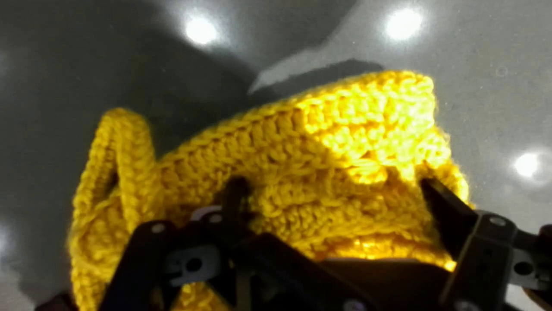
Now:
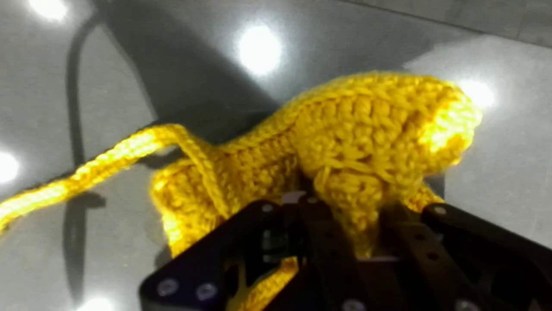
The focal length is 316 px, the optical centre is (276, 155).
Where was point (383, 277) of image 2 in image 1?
on the gripper
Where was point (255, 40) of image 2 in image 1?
[389, 33]
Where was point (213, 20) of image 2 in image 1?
[344, 26]
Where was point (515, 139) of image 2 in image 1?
out of view
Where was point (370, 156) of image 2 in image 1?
moved
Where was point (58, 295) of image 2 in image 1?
out of view
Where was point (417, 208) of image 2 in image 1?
on the gripper
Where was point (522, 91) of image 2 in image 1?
out of view
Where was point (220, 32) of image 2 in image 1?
[354, 35]
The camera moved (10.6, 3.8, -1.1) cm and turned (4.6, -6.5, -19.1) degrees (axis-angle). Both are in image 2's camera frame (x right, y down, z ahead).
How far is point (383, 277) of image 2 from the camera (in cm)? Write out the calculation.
Same point in image 1: it moves with the camera, so can't triangulate
Depth ≈ 8.9 cm
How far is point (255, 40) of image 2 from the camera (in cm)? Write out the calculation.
Same point in image 1: (389, 33)
Lens distortion: small
Corrected for the turn = (389, 33) rotated by (-4.6, 6.5, 19.1) degrees = (459, 106)
Disparity in x = 459 - 255 = 204 px
Pixels from centre = 459 - 276 = 183 px
Depth = (focal length × move right - pixels from centre × move ahead) / disparity = (316 × 10.6 - 183 × (-1.1)) / 204 = (3349.6 - (-201.3)) / 204 = 3550.9 / 204 = 17.4 cm
